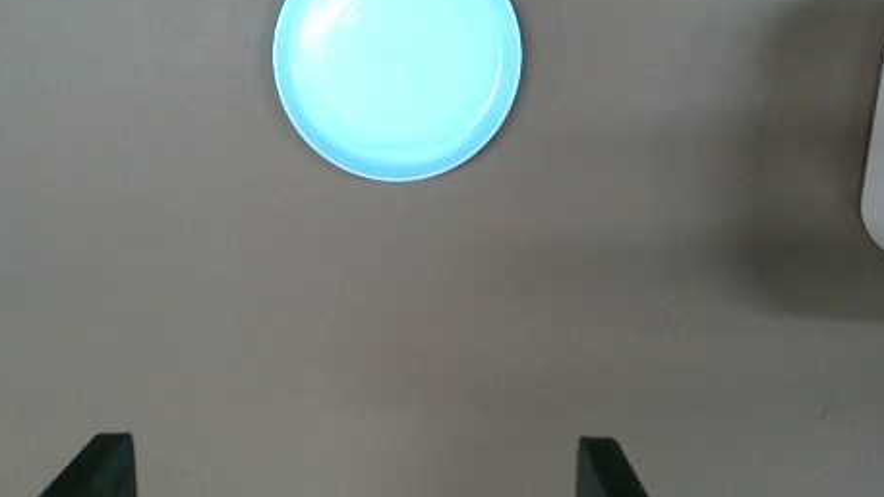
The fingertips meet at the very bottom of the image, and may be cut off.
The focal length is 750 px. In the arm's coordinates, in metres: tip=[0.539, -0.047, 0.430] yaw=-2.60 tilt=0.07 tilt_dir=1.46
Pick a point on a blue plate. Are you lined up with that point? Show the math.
Blue plate: pixel (397, 53)
Where the gripper would land: (412, 197)
Offset right in the image ≈ -0.009 m
Offset up in the image ≈ 0.111 m
Image right, in the arm's axes = (cos(yaw), sin(yaw)) = (cos(-2.60), sin(-2.60)) = (-0.857, -0.516)
Image up, in the arm's axes = (-sin(yaw), cos(yaw)) = (0.516, -0.857)
Move = offset right * image right + offset up * image up = -0.009 * (-0.857, -0.516) + 0.111 * (0.516, -0.857) = (0.065, -0.090) m
Goal = tip + move = (0.539, -0.047) + (0.065, -0.090) = (0.604, -0.137) m
Distance to move = sqrt(0.065^2 + (-0.090)^2) = 0.111 m
Lined up (within 0.02 m)? 0.111 >= 0.02, so no
